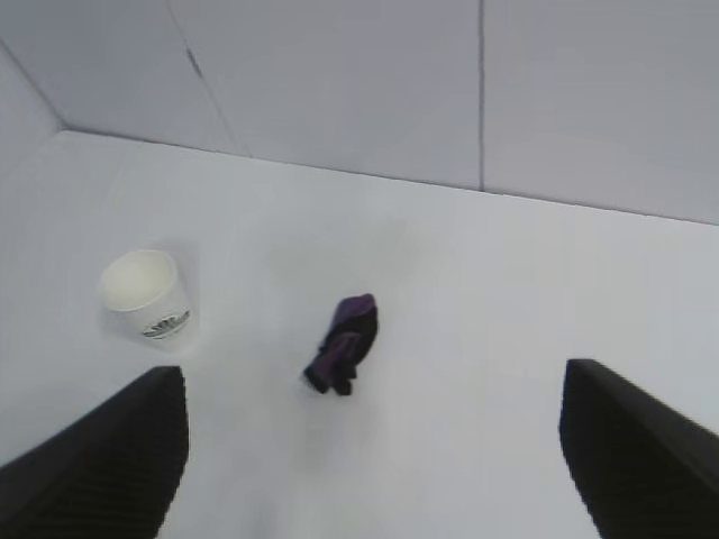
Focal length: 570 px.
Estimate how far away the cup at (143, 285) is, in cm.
63.0
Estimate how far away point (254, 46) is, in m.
0.689
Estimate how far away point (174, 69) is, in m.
0.776
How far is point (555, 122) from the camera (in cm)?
62.2
